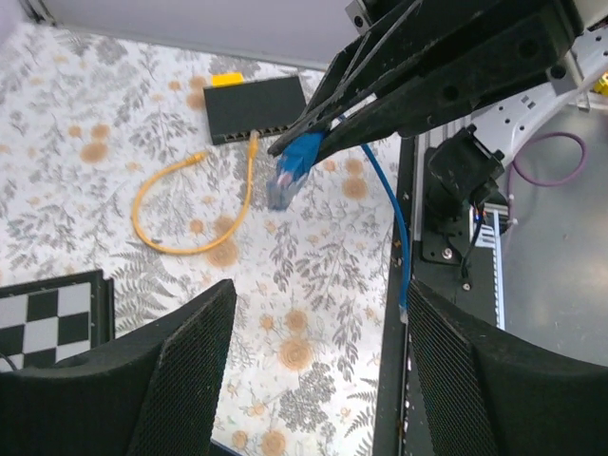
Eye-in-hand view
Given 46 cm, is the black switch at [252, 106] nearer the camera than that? no
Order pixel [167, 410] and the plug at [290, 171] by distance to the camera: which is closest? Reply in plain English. Pixel [167, 410] and the plug at [290, 171] differ in depth, and the closer of them is pixel [167, 410].
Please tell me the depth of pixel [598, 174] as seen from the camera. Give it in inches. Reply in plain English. The range from the camera to pixel [598, 174] is 25.6 in.
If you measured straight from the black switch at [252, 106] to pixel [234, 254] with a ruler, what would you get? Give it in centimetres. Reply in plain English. The distance of the black switch at [252, 106] from pixel [234, 254] is about 24.7 cm.
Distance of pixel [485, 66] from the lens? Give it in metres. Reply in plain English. From where the picture was taken, pixel [485, 66] is about 0.158 m away.
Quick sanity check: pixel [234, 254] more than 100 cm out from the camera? no
